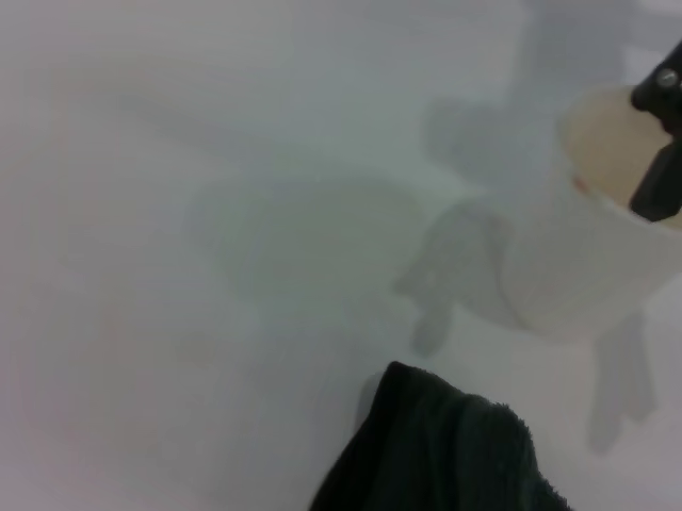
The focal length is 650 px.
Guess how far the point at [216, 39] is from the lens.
The depth is 34.5 centimetres.
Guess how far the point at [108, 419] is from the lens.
The depth is 21.8 centimetres.
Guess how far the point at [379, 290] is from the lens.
The depth is 26.7 centimetres.
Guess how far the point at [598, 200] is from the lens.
The depth is 20.1 centimetres.
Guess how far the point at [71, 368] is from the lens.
The depth is 22.6 centimetres.
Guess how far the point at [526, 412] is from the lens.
The depth is 24.5 centimetres.
